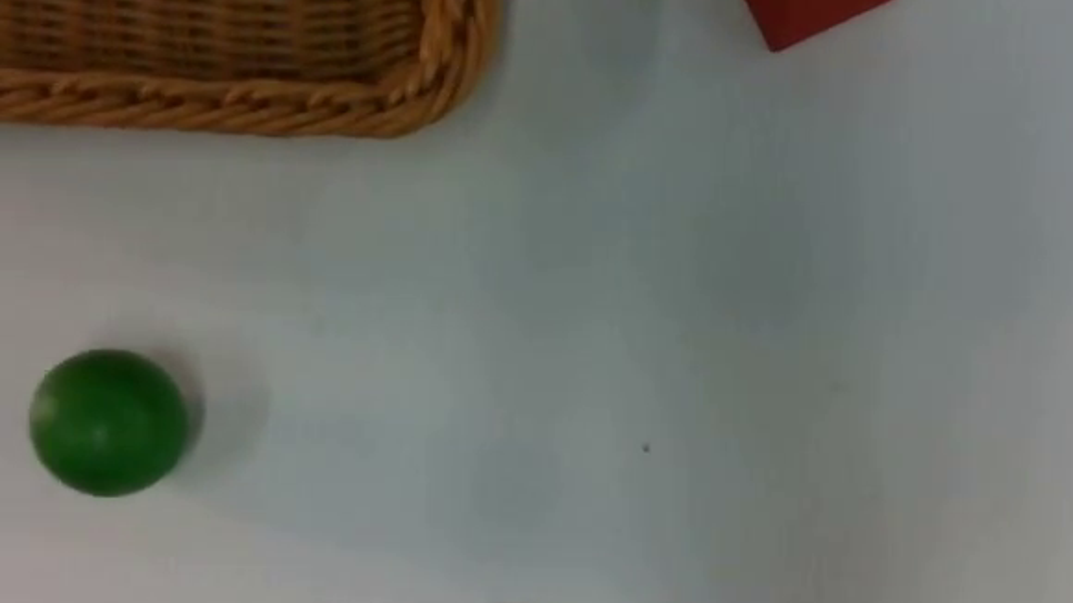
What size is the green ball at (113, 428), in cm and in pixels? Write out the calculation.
Physical span ≈ 4.3 cm
Endpoints: (63, 362), (154, 483)
Span in pixels = √((154 - 63)² + (483 - 362)²) = 151 px
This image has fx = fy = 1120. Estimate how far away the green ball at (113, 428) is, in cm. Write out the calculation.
Depth = focal length · physical span / span in pixels = 1120 · 4.3 / 151 = 31.9 cm
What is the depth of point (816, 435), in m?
0.352
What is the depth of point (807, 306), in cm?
35.9
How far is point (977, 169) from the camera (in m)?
0.366
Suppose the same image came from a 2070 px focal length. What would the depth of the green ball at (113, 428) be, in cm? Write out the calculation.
Depth = focal length · physical span / span in pixels = 2070 · 4.3 / 151 = 58.9 cm
